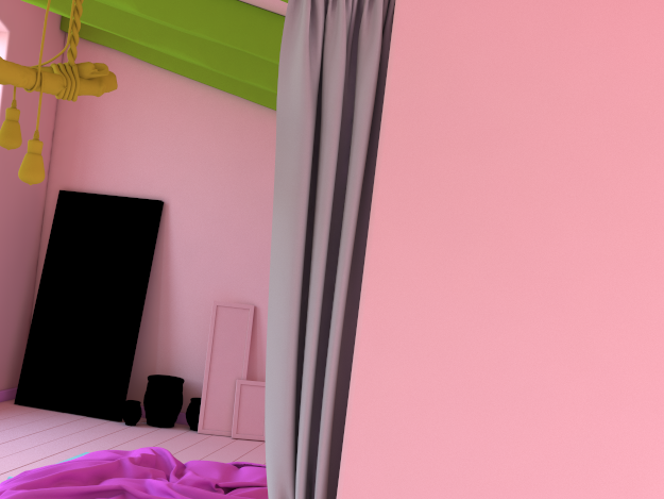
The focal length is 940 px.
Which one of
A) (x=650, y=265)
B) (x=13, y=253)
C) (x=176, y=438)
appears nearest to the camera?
(x=650, y=265)

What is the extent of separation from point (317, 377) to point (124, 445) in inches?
212

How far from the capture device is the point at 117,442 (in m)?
8.24

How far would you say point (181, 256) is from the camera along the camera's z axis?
948cm

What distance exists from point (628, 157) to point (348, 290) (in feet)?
3.26

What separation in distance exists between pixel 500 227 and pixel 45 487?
11.3 ft

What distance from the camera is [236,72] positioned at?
24.5 ft

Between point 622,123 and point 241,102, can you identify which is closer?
point 622,123

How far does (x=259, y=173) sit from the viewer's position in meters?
9.33

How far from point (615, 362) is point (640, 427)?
199 millimetres

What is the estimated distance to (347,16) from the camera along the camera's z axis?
3.09m

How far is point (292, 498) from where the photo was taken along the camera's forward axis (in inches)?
122

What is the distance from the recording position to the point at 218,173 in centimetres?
942

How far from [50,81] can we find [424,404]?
197 cm

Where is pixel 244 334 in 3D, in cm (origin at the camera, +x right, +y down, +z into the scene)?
(-86, 83, 923)

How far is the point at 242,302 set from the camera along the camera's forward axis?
9326 millimetres

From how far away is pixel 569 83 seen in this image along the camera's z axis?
2.87m

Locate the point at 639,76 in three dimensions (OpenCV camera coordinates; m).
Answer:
(0.91, -0.51, 2.83)

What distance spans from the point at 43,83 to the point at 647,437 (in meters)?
2.53

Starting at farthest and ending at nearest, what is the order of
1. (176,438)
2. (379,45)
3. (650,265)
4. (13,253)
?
(13,253) > (176,438) > (379,45) > (650,265)

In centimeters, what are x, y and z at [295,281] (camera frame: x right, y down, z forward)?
(-12, 10, 310)

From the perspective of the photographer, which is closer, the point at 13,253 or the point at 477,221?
the point at 477,221

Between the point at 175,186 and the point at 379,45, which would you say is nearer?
the point at 379,45
